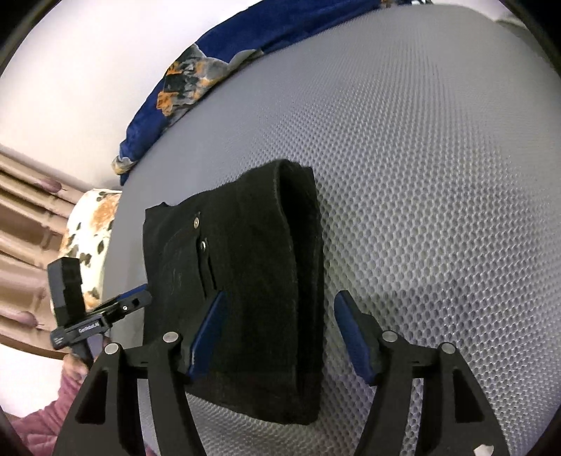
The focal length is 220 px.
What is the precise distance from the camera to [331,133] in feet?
0.584

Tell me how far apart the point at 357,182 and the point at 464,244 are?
0.297ft

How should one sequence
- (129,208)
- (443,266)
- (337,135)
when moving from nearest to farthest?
1. (443,266)
2. (337,135)
3. (129,208)

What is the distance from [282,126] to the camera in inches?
8.61

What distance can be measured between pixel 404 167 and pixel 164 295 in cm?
26.5

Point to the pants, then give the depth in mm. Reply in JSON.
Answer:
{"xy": [252, 266], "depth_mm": 140}

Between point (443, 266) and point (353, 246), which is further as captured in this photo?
point (353, 246)

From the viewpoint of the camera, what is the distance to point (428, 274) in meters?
0.109

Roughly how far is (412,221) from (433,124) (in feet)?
0.290

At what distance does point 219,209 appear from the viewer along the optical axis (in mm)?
161

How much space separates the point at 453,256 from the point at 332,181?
10.8 cm

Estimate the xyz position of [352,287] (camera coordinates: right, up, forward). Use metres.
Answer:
(0.049, -0.032, 0.135)

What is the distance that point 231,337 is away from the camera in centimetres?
13.8

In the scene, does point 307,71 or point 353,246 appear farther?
point 307,71

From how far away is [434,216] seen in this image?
114 millimetres

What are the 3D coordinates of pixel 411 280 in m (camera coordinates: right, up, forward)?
(0.081, -0.026, 0.114)

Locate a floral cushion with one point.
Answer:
[87,224]

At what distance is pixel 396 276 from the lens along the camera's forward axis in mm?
121

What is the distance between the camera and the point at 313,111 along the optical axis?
20.0cm
